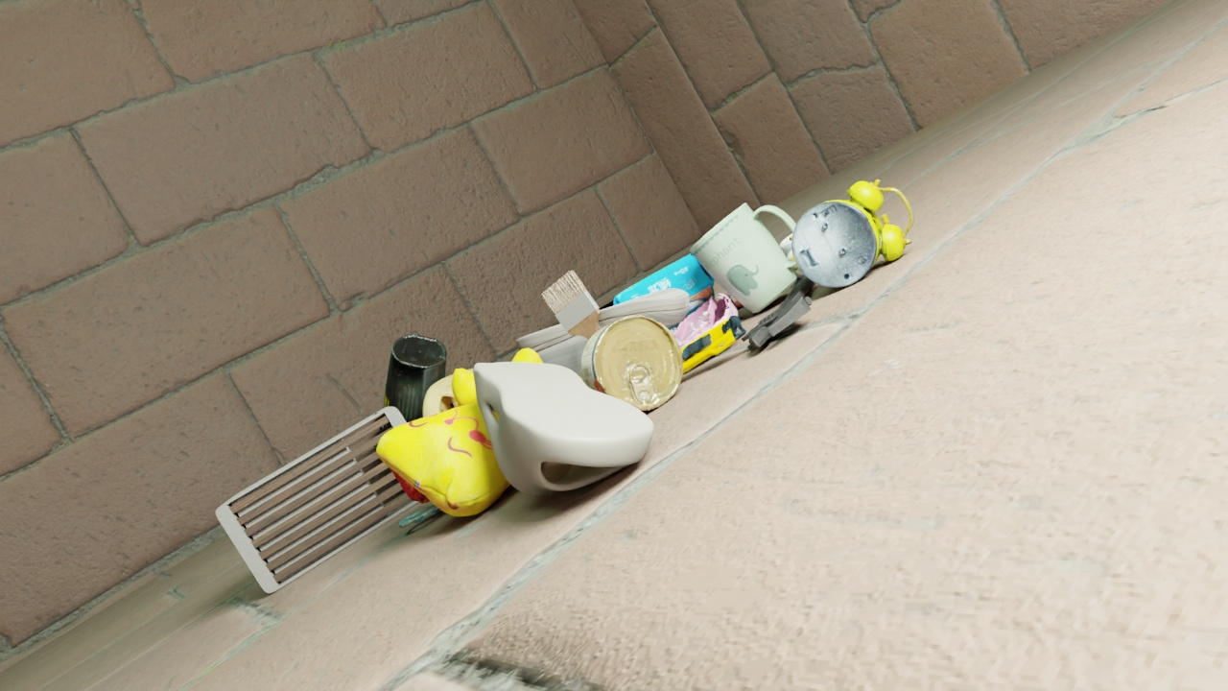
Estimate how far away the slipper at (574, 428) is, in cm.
70.4
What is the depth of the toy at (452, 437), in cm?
83.5
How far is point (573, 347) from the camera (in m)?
0.912
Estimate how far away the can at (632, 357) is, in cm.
80.1
